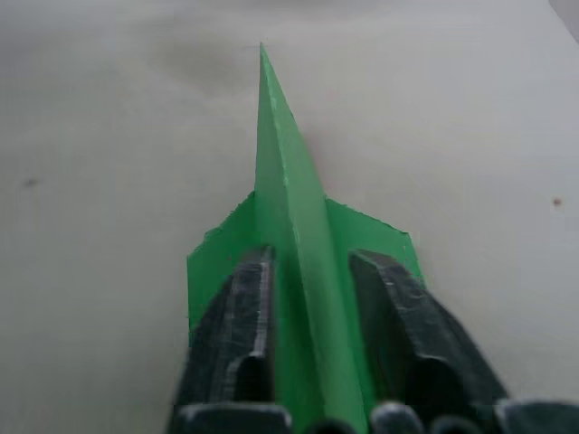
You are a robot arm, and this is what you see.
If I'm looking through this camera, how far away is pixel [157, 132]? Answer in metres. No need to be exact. 0.15 meters
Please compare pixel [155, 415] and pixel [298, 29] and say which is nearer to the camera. pixel [155, 415]
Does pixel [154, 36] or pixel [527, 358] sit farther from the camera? pixel [154, 36]
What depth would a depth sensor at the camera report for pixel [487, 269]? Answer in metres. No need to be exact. 0.13 meters
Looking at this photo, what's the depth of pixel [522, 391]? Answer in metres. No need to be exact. 0.11 meters
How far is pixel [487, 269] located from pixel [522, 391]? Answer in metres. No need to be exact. 0.04 meters
